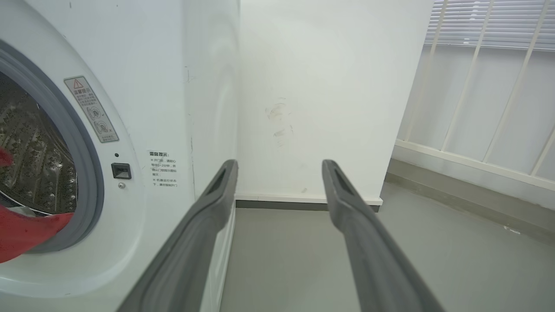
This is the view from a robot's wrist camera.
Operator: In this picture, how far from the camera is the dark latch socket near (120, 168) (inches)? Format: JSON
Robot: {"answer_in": 11.2}
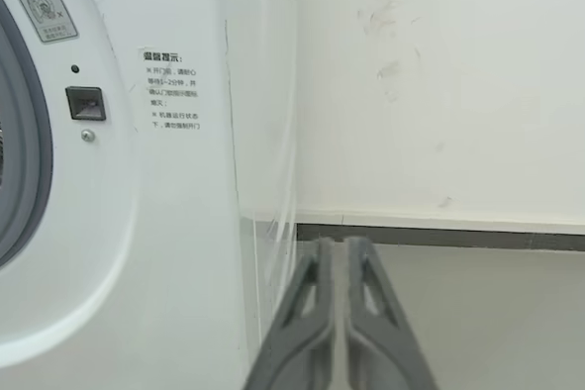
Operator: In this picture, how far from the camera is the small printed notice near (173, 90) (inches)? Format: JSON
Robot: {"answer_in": 11.8}
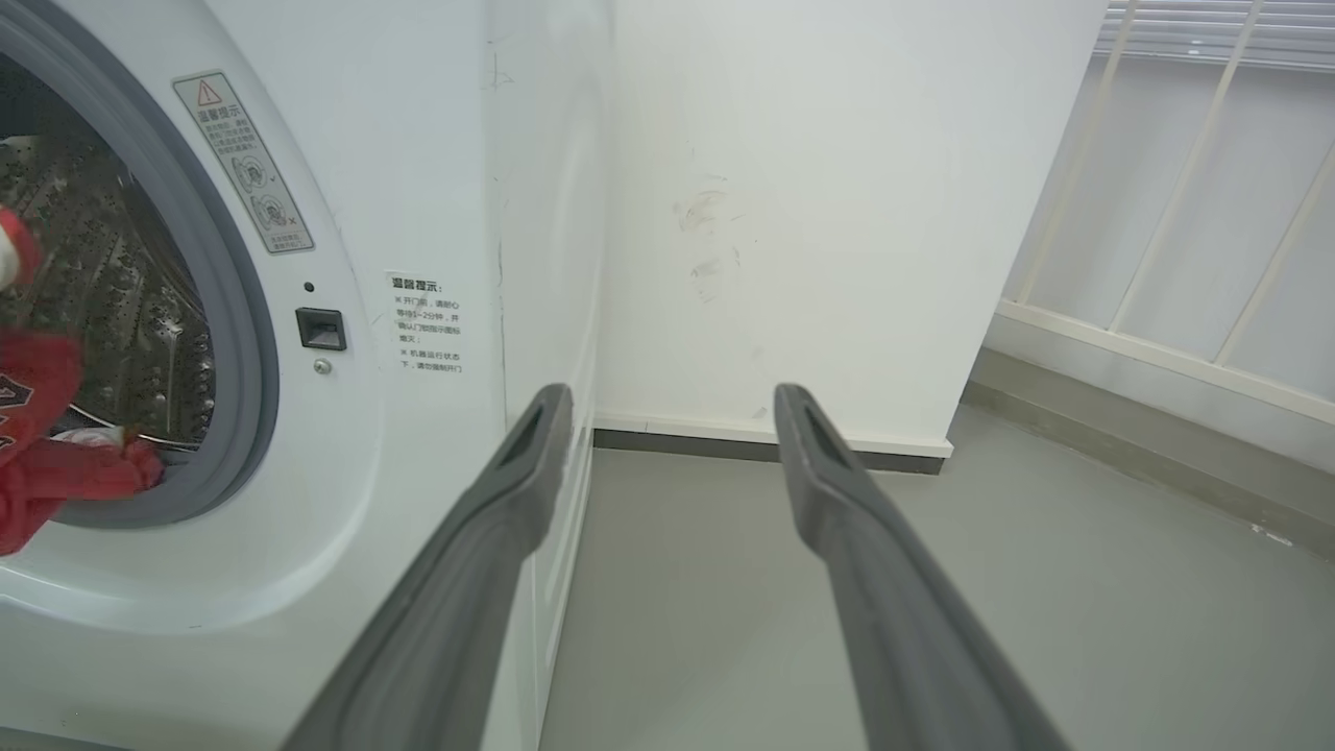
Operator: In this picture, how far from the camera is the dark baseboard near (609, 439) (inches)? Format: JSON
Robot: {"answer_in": 40.2}
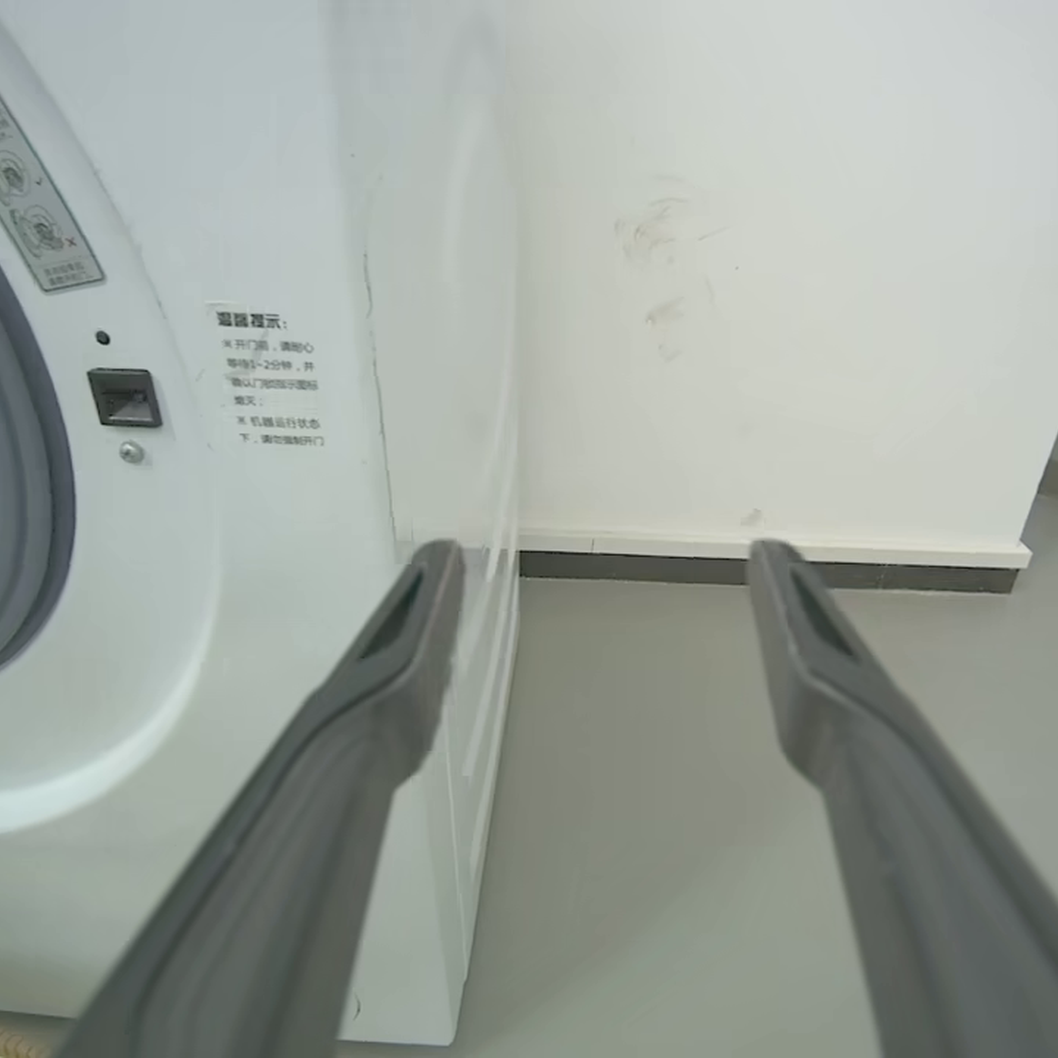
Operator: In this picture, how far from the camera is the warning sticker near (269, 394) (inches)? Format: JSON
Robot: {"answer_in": 9.8}
